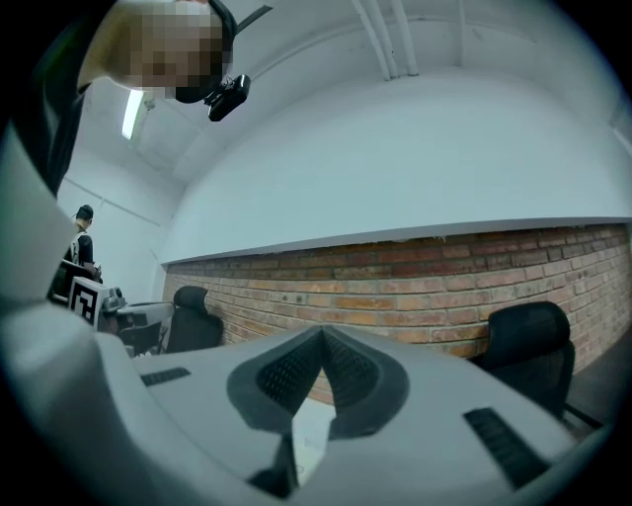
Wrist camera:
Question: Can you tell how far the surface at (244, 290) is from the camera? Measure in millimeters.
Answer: approx. 852 mm

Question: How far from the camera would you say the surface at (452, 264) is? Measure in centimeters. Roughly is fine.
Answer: approx. 44 cm

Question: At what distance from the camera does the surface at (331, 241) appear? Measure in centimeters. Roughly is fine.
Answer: approx. 57 cm

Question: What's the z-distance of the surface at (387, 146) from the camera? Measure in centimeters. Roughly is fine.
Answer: approx. 54 cm

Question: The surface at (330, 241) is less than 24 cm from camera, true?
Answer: no

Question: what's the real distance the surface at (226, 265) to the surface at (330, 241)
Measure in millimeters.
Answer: approx. 895 mm

